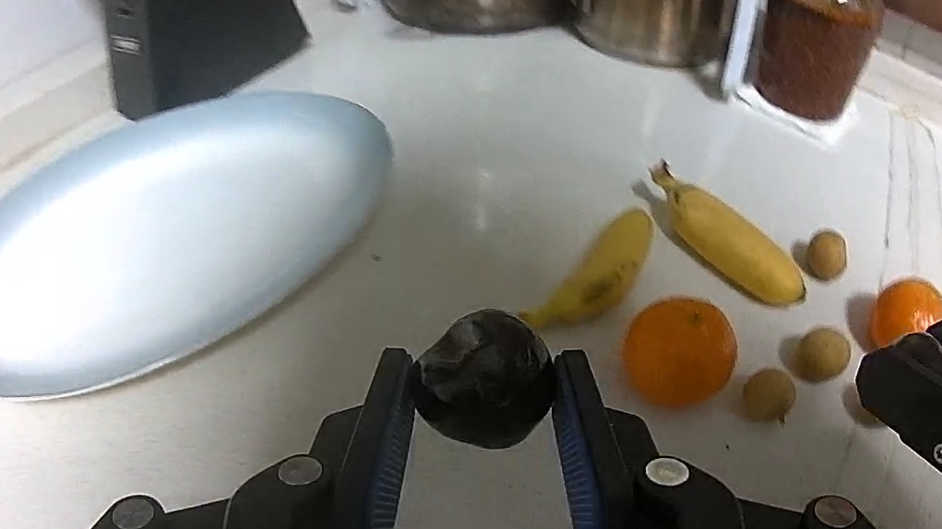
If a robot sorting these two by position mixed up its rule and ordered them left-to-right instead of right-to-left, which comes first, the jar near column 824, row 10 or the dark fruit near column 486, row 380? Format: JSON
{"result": "the dark fruit"}
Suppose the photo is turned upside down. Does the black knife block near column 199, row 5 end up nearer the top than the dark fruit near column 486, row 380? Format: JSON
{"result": "no"}
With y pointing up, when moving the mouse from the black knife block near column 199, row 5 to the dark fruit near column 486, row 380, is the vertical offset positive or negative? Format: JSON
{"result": "negative"}
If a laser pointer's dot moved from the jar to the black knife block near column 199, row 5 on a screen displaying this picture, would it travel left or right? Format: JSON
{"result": "left"}
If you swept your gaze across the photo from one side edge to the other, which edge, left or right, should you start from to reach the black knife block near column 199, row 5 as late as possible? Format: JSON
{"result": "right"}
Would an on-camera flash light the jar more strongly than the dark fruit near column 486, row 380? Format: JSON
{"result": "no"}
